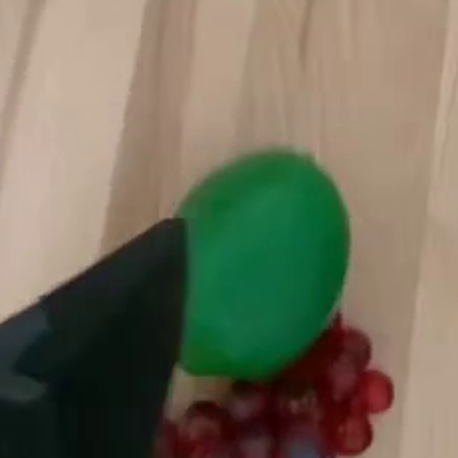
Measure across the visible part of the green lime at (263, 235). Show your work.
True size ≈ 7.8 cm
Edge pixels: (262, 153), (265, 375)
Size in the image = √((265 - 262)² + (375 - 153)²) = 222 px
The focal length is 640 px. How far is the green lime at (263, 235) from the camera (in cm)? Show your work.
Depth = focal length · true size / size in the image = 640 · 7.8 / 222 = 22.5 cm
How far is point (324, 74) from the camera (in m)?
0.29
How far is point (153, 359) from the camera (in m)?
0.08
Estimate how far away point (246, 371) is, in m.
0.22
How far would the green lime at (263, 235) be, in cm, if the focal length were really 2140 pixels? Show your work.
Depth = focal length · true size / size in the image = 2140 · 7.8 / 222 = 75.2 cm
